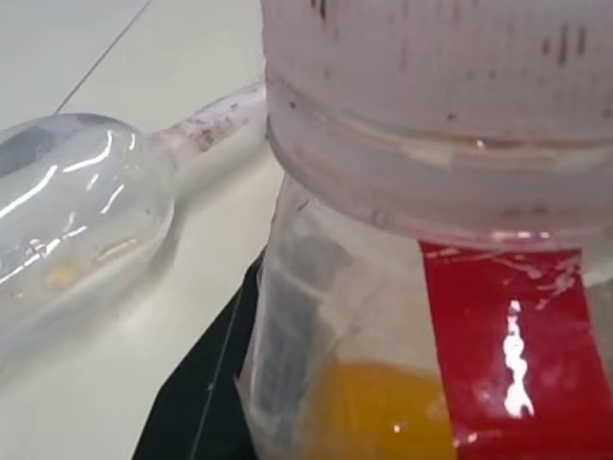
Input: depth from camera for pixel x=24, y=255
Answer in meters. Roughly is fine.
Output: 0.23 m
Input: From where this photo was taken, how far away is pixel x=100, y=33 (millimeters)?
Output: 495 mm
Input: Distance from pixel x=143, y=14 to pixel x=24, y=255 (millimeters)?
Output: 334 mm
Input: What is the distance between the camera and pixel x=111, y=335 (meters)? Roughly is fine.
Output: 0.25 m
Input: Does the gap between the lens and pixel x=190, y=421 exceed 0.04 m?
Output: yes
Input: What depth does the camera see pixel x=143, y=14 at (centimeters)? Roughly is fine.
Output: 52 cm
